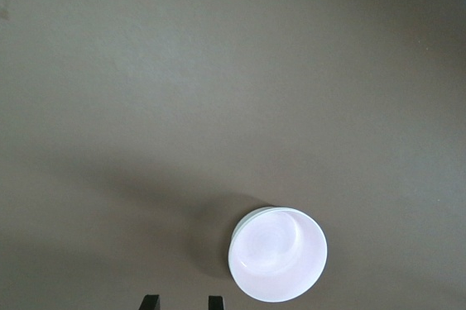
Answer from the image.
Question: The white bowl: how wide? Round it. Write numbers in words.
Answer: Five inches.

